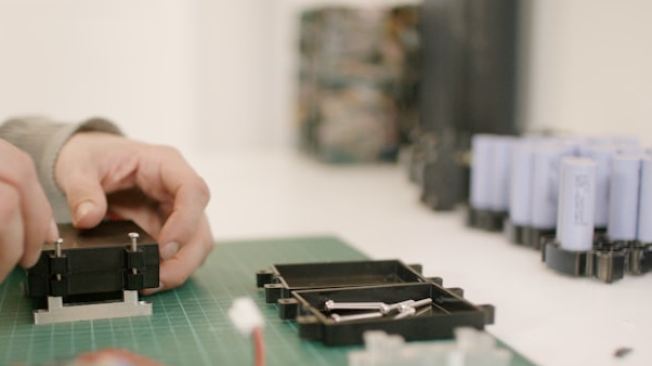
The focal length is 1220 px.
nearer item, the surface at (487, 187) vs the black plastic component at (368, 288): the black plastic component at (368, 288)
nearer item, the surface at (109, 257) vs the surface at (646, 49): the surface at (109, 257)
depth of the surface at (101, 301): 565 millimetres
the surface at (101, 301)–the surface at (487, 187) distance: 307 millimetres
